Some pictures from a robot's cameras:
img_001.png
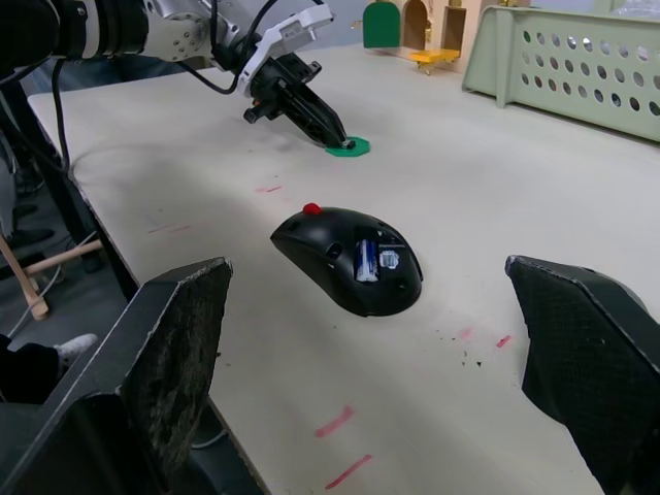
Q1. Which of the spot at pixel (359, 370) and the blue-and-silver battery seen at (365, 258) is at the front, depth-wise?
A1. spot at pixel (359, 370)

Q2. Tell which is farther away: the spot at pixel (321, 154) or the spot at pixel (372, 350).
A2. spot at pixel (321, 154)

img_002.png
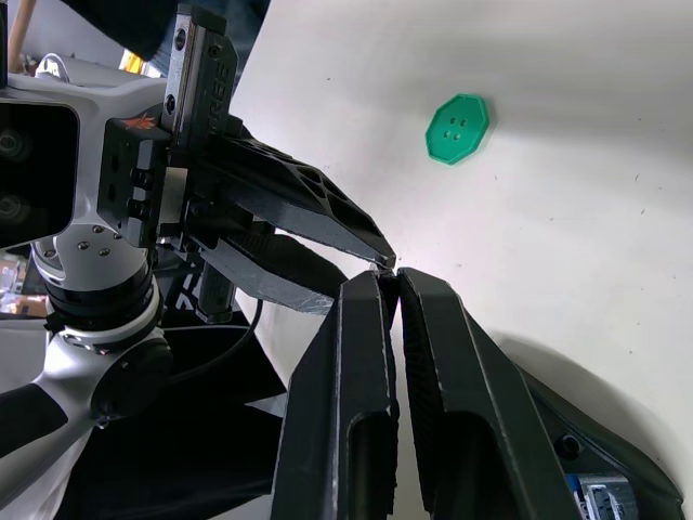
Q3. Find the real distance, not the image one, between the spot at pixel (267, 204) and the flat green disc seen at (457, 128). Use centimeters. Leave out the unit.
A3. 18.5

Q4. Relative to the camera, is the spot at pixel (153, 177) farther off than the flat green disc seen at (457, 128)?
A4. No

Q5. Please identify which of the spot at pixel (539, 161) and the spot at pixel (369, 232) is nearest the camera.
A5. spot at pixel (369, 232)

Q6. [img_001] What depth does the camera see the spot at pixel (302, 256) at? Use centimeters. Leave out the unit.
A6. 25.9

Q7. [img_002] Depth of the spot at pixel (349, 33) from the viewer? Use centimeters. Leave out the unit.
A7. 41.1

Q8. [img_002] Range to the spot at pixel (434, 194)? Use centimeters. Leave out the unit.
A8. 27.8

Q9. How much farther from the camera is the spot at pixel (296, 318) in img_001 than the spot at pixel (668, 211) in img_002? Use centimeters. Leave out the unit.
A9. 5.2

